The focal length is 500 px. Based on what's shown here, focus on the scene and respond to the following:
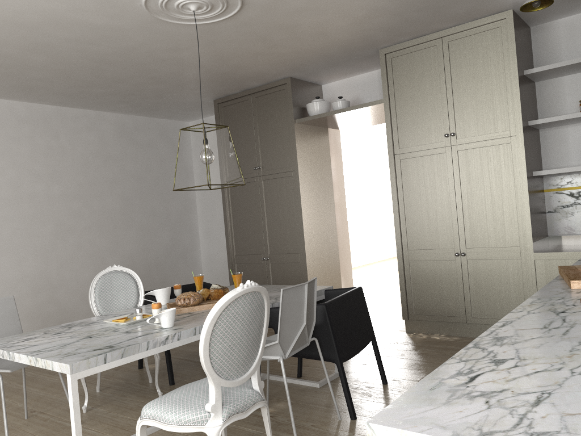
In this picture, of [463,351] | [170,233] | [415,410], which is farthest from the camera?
[170,233]

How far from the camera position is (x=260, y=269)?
5.18 m

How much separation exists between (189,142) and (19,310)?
282 centimetres

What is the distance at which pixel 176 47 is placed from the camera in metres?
3.73

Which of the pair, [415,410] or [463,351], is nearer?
[415,410]

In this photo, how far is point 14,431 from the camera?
279 centimetres

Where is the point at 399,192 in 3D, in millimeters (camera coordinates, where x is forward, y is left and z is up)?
(4172, -901, 209)

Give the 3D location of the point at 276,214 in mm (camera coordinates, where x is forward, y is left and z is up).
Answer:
(5006, 144, 31)

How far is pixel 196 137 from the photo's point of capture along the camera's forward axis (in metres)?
6.39

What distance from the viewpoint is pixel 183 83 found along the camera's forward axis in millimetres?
4672

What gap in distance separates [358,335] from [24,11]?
2.68m

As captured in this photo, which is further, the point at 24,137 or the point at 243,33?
the point at 24,137

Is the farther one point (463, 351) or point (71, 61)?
point (71, 61)

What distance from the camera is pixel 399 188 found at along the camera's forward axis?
4.17 m

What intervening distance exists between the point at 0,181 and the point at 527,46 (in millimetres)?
4635

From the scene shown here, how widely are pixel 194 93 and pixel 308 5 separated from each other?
217cm

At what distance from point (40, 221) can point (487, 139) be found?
13.4 ft

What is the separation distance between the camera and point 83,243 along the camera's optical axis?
205 inches

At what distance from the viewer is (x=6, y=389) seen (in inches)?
142

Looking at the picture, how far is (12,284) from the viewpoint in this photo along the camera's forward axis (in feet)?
15.2

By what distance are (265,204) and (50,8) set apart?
268cm

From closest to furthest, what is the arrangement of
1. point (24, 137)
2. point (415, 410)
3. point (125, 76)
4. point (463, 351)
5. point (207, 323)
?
point (415, 410) < point (463, 351) < point (207, 323) < point (125, 76) < point (24, 137)

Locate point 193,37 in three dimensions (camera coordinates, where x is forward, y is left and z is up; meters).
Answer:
(3.55, 0.69, 1.27)
